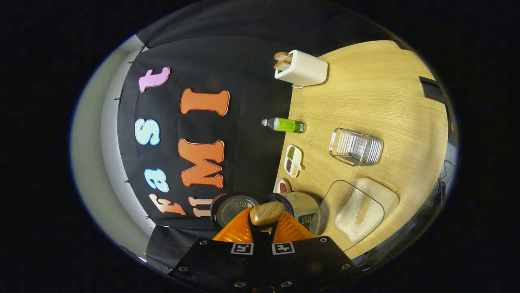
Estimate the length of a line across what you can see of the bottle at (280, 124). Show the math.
Physical span ≈ 20.0 cm
Opposite edges: (261, 122), (304, 127)
Span in pixels = √((304 - 261)² + (127 - 122)²) = 43 px
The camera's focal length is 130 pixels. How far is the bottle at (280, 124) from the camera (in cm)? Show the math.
Depth = focal length · physical span / span in pixels = 130 · 20.0 / 43 = 60.5 cm
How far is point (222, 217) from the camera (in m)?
0.432
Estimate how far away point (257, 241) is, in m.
0.075
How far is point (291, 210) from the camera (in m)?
0.340
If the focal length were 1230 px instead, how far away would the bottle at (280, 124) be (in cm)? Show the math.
Depth = focal length · physical span / span in pixels = 1230 · 20.0 / 43 = 572.1 cm
